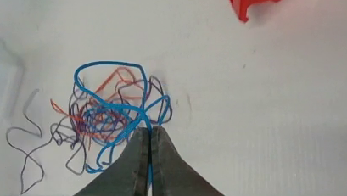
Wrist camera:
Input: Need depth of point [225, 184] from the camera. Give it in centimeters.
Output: roughly 33.7 cm
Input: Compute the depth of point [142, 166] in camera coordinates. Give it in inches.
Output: roughly 3.9 in
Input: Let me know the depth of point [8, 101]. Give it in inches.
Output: roughly 25.3 in
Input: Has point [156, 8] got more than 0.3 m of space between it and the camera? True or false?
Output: true
